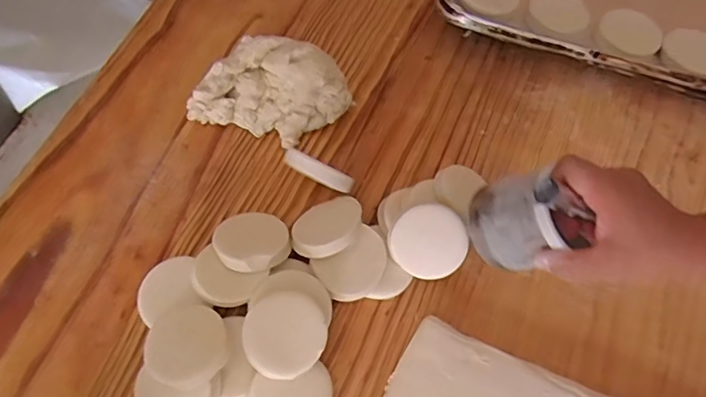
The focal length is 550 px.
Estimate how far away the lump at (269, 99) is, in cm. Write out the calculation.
Endpoints: (187, 101), (353, 101)
Actual size ~ 18.7 cm
Size in pixels = 353 - 187 = 166 px
Depth = focal length * actual size / size in pixels = 550 * 18.7 / 166 = 62.0 cm
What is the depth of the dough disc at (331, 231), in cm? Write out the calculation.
Endpoints: (291, 227), (358, 227)
Actual size ~ 6.9 cm
Size in pixels = 358 - 291 = 67 px
Depth = focal length * actual size / size in pixels = 550 * 6.9 / 67 = 56.6 cm
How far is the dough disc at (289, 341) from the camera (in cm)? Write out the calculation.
Endpoints: (284, 291), (284, 379)
Actual size ~ 8.0 cm
Size in pixels = 379 - 291 = 88 px
Depth = focal length * actual size / size in pixels = 550 * 8.0 / 88 = 50.0 cm
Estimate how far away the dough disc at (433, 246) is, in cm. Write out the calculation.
Endpoints: (387, 241), (469, 241)
Actual size ~ 8.2 cm
Size in pixels = 469 - 387 = 82 px
Depth = focal length * actual size / size in pixels = 550 * 8.2 / 82 = 55.0 cm
